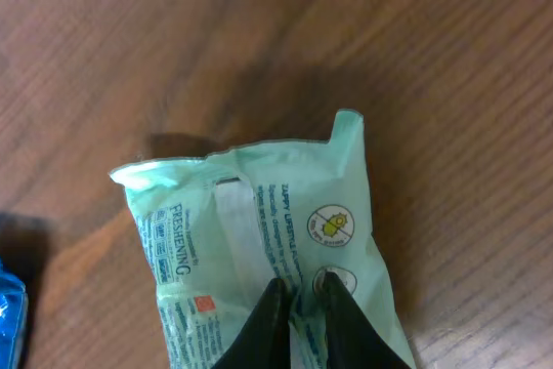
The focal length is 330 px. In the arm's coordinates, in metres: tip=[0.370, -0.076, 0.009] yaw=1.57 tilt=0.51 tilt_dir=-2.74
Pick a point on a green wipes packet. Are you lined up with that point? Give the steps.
Green wipes packet: at (251, 213)
Spot straight below the gripper: (294, 304)
Offset right in the image ≈ -0.013 m
Offset up in the image ≈ 0.026 m
Image right, in the arm's axes = (cos(yaw), sin(yaw)) = (cos(1.57), sin(1.57)) = (0.001, 1.000)
Image up, in the arm's axes = (-sin(yaw), cos(yaw)) = (-1.000, 0.001)
Move = offset right * image right + offset up * image up = -0.013 * (0.001, 1.000) + 0.026 * (-1.000, 0.001) = (-0.026, -0.013) m
Goal = tip + move = (0.370, -0.076) + (-0.026, -0.013) = (0.344, -0.089) m
Length of the move = sqrt((-0.026)^2 + (-0.013)^2) = 0.029 m
Lined up (within 0.02 m)? 0.029 >= 0.02, so no
